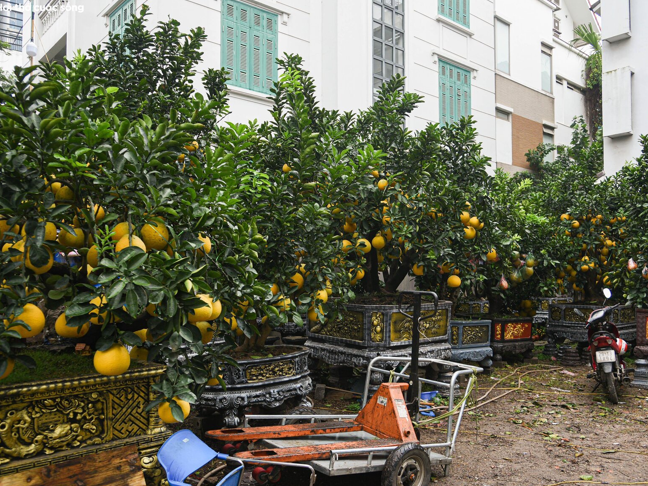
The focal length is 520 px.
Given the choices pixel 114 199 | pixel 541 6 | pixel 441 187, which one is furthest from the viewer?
pixel 541 6

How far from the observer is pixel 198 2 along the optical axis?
942cm

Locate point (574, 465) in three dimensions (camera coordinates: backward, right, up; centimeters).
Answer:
(-481, 233, -207)

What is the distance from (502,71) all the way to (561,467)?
45.1 ft

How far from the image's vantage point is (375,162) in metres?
6.15

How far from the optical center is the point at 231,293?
3308 millimetres

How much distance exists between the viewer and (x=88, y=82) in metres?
3.08

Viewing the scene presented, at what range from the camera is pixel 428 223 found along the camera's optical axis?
288 inches

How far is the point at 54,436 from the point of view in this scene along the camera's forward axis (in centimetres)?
259

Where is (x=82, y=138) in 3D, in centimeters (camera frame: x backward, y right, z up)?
(-263, -118, 52)

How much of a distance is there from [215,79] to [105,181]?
4.23 metres

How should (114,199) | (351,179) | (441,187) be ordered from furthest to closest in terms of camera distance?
(441,187)
(351,179)
(114,199)

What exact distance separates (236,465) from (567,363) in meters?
7.68

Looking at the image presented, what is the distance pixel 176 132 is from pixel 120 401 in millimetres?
1442

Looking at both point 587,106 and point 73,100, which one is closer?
point 73,100

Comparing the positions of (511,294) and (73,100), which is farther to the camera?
(511,294)

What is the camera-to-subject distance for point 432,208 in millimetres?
7207

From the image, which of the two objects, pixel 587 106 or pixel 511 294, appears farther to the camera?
pixel 587 106

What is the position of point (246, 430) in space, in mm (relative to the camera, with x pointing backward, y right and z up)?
(-4201, -609, -1485)

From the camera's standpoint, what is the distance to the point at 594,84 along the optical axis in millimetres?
19883

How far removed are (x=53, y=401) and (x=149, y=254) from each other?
2.72 feet

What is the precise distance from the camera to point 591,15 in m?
20.7

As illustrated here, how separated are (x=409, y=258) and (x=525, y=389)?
2.67 m
